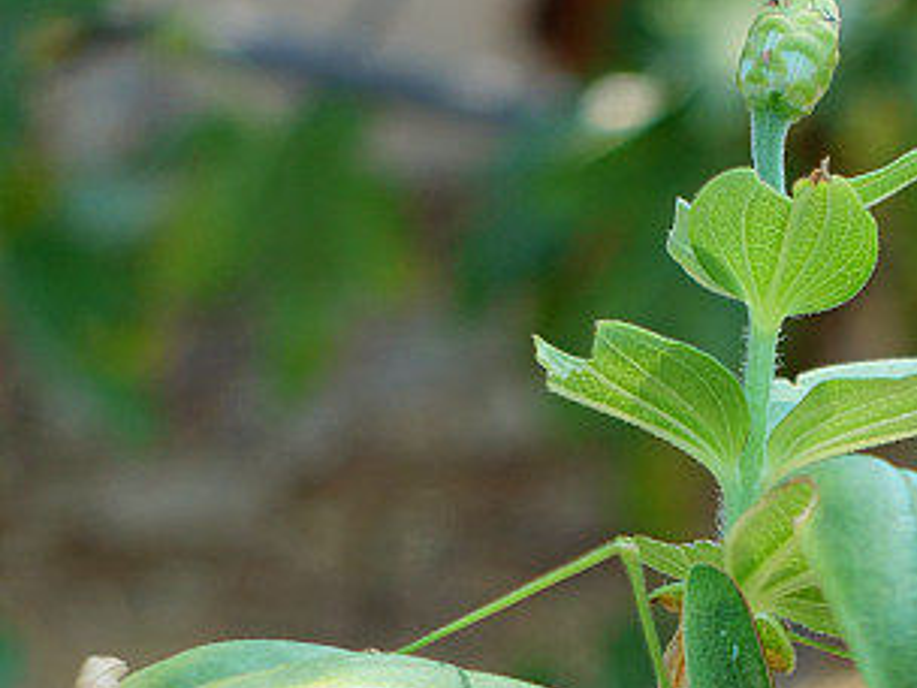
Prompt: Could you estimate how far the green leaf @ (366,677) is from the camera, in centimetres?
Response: 28.8 cm

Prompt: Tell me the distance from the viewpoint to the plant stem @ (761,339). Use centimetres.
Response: 30.5 cm

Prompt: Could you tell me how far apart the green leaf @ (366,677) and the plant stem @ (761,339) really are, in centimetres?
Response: 4.6 cm

